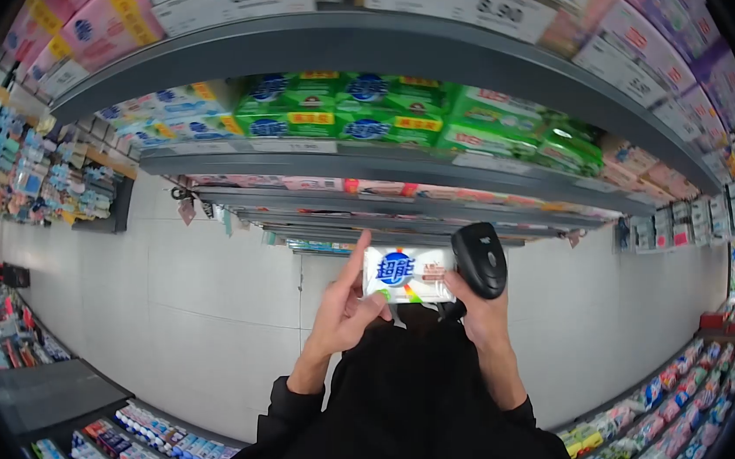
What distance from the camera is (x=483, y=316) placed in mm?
291

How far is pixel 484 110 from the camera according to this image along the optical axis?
0.692 ft

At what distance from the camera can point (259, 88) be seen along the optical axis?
0.24m

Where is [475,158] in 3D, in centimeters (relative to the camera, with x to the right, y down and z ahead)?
(12.3, -8.1, 28.3)

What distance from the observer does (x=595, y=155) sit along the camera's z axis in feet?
0.81

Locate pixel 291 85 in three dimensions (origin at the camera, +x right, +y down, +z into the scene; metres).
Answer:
(-0.079, -0.150, 0.242)

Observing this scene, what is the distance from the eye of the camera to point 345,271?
313mm

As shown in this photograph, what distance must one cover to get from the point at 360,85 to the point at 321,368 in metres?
0.36

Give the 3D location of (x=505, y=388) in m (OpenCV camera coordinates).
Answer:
(0.208, 0.243, 0.313)

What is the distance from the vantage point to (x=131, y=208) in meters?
1.63

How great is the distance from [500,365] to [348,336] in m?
0.22

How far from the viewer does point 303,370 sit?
0.32m

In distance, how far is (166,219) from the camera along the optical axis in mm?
1548

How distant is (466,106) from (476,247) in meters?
0.16

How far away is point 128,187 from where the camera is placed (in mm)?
1529
